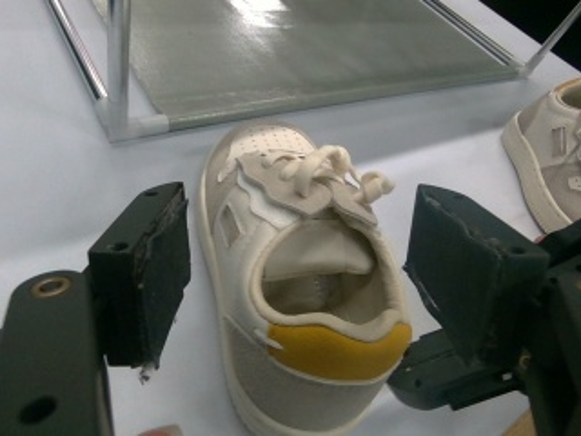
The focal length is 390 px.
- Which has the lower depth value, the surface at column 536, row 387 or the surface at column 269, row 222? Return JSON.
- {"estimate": "surface at column 536, row 387"}
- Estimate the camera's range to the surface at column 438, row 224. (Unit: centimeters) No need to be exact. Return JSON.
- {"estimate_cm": 10}
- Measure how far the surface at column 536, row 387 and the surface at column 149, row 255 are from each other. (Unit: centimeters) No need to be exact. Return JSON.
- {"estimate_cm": 7}
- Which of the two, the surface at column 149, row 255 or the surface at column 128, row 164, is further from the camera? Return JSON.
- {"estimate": "surface at column 128, row 164"}
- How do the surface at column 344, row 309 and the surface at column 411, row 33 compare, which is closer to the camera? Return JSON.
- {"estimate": "surface at column 344, row 309"}
